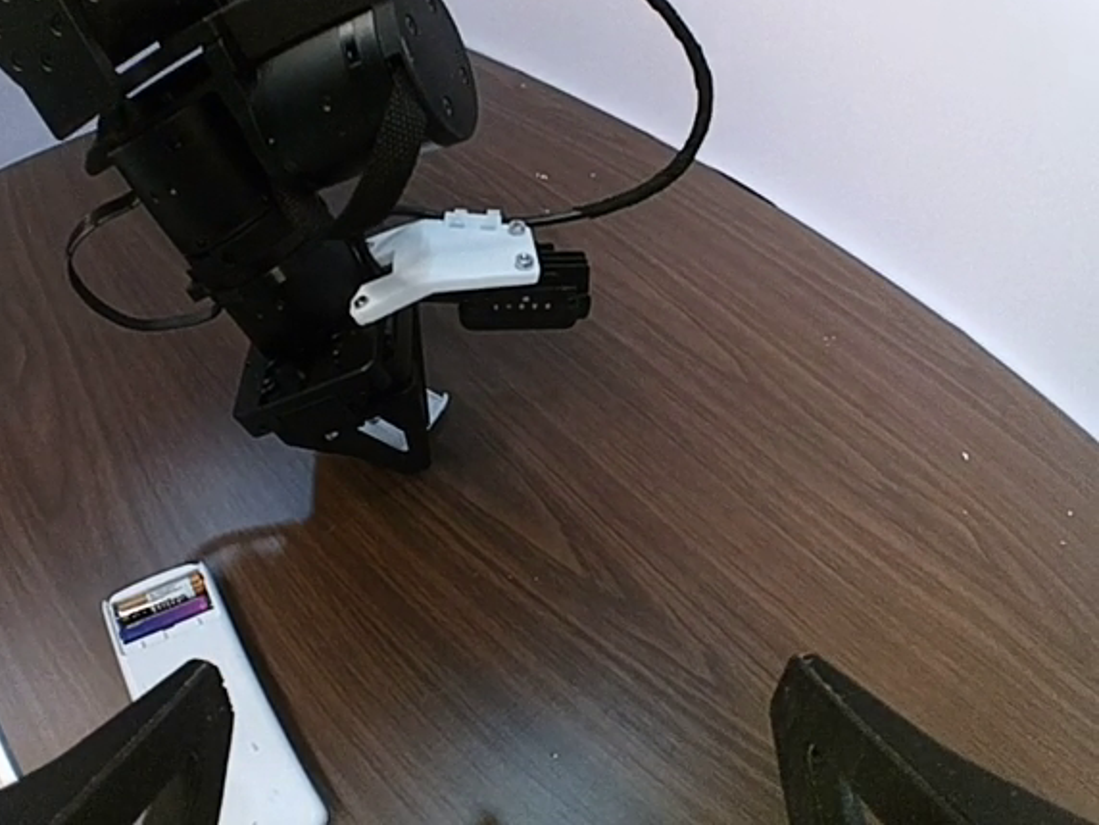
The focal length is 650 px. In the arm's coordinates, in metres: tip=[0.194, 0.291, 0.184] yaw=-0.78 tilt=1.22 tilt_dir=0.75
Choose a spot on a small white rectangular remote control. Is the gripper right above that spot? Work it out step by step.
Small white rectangular remote control: at (170, 622)
Spot straight below the gripper: (458, 817)
Offset right in the picture ≈ -0.127 m
Offset up in the picture ≈ 0.067 m
Picture right, in the arm's axes = (cos(yaw), sin(yaw)) = (cos(-0.78), sin(-0.78)) = (0.711, -0.703)
Picture up, in the arm's axes = (-sin(yaw), cos(yaw)) = (0.703, 0.711)
Move = offset right × picture right + offset up × picture up = -0.127 × (0.711, -0.703) + 0.067 × (0.703, 0.711) = (-0.043, 0.137) m
Goal = tip + move = (0.194, 0.291) + (-0.043, 0.137) = (0.151, 0.428) m
Length of the move = √((-0.043)² + 0.137²) = 0.144 m
Lined up (within 0.02 m)? 0.144 ≥ 0.02, so no
